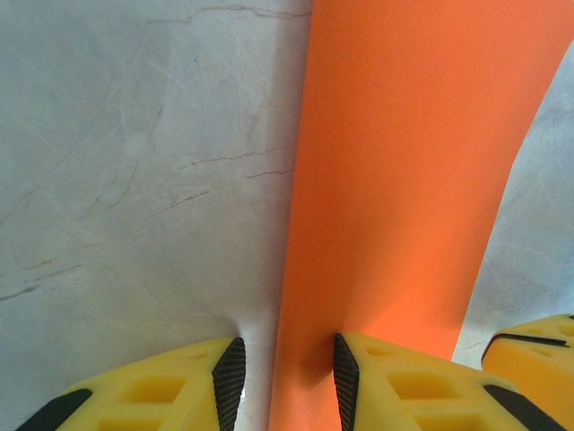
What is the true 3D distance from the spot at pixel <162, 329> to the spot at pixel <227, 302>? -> The estimated distance from the spot at pixel <227, 302> to the spot at pixel <162, 329> is 0.016 meters.
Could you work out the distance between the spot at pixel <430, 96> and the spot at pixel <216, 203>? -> In the real scene, the spot at pixel <430, 96> and the spot at pixel <216, 203> are separated by 0.059 meters, point to point.
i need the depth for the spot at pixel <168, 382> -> The camera depth at the spot at pixel <168, 382> is 0.069 meters.
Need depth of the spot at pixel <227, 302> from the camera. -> The spot at pixel <227, 302> is at a depth of 0.085 meters.
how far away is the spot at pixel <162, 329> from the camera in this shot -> The camera depth at the spot at pixel <162, 329> is 0.079 meters.
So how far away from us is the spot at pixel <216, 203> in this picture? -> The distance from the camera to the spot at pixel <216, 203> is 0.075 meters.
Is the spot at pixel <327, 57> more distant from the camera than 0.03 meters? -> Yep.
